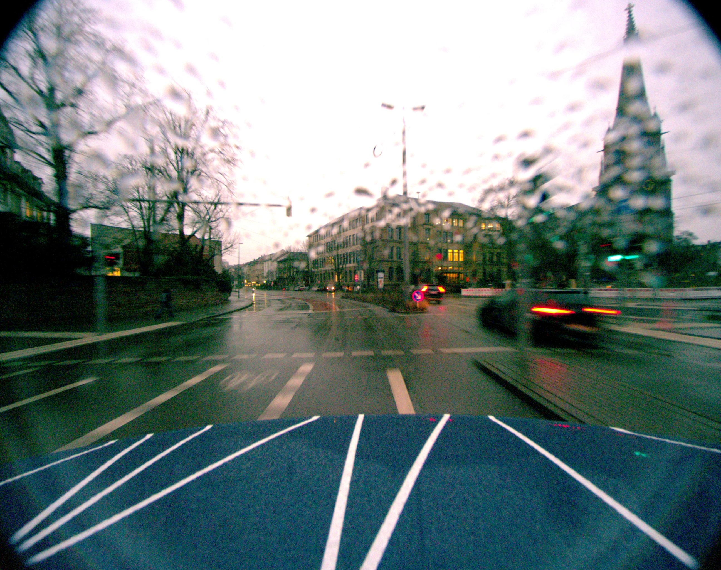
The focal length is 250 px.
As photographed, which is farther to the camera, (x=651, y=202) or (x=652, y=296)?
(x=651, y=202)

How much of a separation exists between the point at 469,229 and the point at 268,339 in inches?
2588

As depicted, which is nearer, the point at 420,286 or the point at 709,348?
the point at 709,348

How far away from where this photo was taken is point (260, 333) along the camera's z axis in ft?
31.9

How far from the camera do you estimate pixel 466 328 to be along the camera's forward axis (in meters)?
9.47

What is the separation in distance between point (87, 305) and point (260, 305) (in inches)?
502

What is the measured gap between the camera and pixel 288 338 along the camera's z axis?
28.4 feet

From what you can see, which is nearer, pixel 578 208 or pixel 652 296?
pixel 652 296

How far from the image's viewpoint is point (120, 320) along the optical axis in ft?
45.6

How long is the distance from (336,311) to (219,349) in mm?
10278

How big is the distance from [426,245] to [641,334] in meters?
52.4

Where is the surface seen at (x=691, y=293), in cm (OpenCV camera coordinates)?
(3035, 54, 2333)

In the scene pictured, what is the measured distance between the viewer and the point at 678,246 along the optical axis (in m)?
52.2

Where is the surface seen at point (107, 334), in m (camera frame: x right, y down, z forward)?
(-10.31, 1.91, 10.27)

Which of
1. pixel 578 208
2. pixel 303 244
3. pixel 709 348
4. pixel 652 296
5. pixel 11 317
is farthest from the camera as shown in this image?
pixel 303 244

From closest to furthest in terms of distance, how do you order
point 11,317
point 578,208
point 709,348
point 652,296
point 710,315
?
point 709,348 → point 11,317 → point 710,315 → point 652,296 → point 578,208

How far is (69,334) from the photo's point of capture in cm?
1022

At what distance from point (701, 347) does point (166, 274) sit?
3010 centimetres

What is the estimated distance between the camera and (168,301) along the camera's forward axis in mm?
14352

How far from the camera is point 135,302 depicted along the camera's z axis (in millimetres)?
15054

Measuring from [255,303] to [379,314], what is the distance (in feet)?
63.4

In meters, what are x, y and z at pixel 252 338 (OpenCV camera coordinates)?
(-3.77, 1.76, 8.76)

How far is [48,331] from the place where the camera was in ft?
35.2
